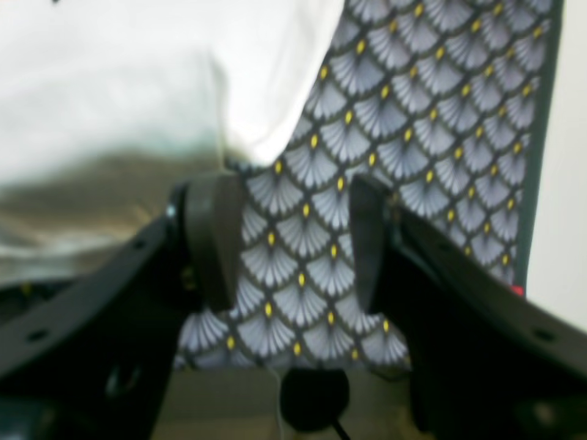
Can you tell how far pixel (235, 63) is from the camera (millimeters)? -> It's 176 millimeters away.
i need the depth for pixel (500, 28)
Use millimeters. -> 223 millimeters from the camera.
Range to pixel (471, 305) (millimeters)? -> Its depth is about 63 millimeters.
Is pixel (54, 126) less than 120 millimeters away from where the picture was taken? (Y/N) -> N
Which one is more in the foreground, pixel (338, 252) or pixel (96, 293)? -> pixel (96, 293)
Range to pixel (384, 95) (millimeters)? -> Approximately 201 millimeters.
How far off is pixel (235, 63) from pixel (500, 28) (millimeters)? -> roughly 182 millimeters
